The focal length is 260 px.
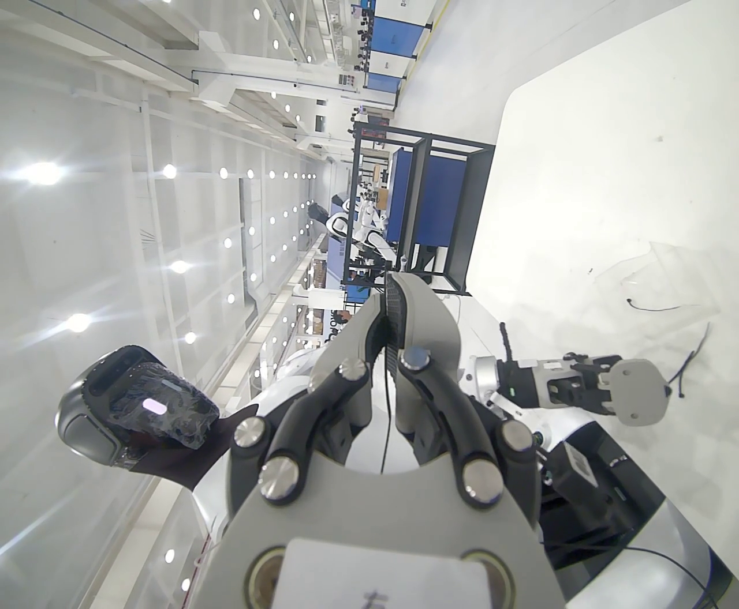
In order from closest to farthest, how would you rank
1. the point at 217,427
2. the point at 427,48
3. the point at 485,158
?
the point at 217,427, the point at 485,158, the point at 427,48

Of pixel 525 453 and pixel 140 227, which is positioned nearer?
pixel 525 453

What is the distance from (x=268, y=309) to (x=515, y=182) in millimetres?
5538

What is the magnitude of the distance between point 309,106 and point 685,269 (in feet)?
22.004

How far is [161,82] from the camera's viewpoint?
2.923 m

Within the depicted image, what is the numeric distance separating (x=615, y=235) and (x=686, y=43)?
0.252m

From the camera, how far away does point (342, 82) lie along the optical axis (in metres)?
4.135

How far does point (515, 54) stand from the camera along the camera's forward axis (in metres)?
1.967

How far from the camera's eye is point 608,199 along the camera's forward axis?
42.6cm

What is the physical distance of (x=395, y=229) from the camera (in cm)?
201.5

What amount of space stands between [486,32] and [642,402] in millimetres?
3370

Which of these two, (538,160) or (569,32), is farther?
(569,32)

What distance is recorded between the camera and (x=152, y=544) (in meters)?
2.774

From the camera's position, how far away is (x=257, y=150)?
16.760 ft

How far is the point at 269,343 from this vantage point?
4946 millimetres

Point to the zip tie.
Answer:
[389,415]

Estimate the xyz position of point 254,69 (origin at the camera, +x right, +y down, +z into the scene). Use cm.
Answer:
(-193.1, -303.9, 363.8)

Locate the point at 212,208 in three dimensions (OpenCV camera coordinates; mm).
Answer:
(-2808, -1196, 4034)
